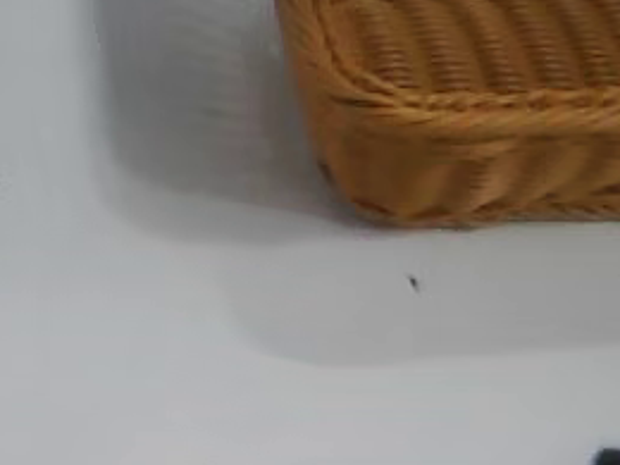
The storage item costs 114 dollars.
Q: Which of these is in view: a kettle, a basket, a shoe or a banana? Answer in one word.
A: Basket
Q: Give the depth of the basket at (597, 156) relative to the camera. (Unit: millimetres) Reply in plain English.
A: The depth is 415 millimeters.
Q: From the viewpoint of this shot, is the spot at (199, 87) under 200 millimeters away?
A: no
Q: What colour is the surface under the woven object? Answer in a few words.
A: White or light grey
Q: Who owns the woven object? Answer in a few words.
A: Can't tell from the photo
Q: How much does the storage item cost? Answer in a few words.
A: 114 dollars
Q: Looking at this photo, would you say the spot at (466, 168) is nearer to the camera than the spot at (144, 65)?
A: yes
